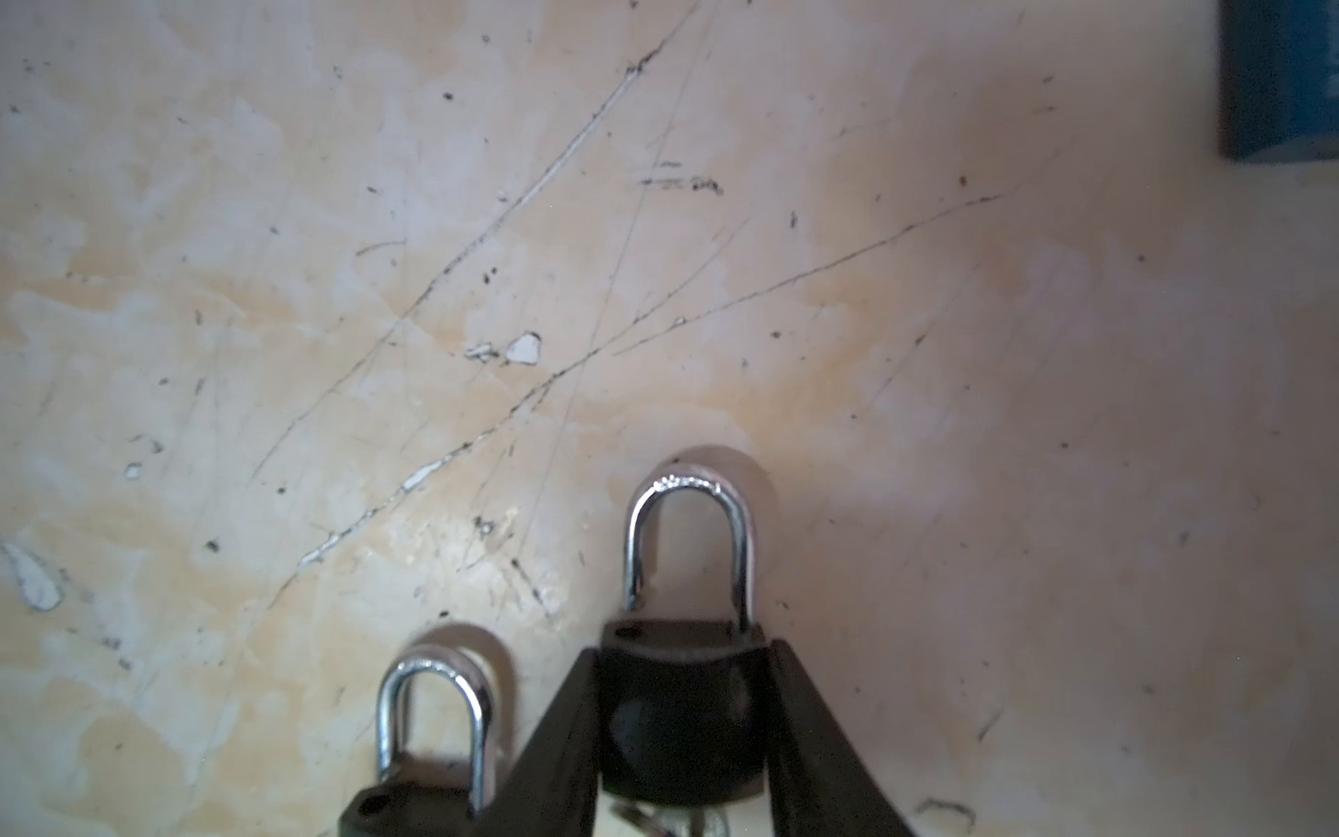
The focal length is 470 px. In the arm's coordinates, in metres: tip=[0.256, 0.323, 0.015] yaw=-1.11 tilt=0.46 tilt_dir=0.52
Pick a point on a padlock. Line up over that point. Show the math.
Padlock: pixel (681, 669)
Spot straight below the gripper: (673, 677)
Offset right in the image ~ 0.002 m
Offset up in the image ~ 0.007 m
Image right, in the arm's axes = (cos(yaw), sin(yaw)) = (cos(-1.11), sin(-1.11)) = (0.445, -0.896)
Image up, in the arm's axes = (-sin(yaw), cos(yaw)) = (0.896, 0.445)
Move = offset right * image right + offset up * image up = 0.002 * (0.445, -0.896) + 0.007 * (0.896, 0.445) = (0.007, 0.001) m
Target = tip + move = (0.256, 0.323) + (0.007, 0.001) = (0.263, 0.324) m
Length of the move = sqrt(0.007**2 + 0.001**2) = 0.007 m
Lined up to begin with (within 0.02 m)? 0.007 < 0.02, so yes
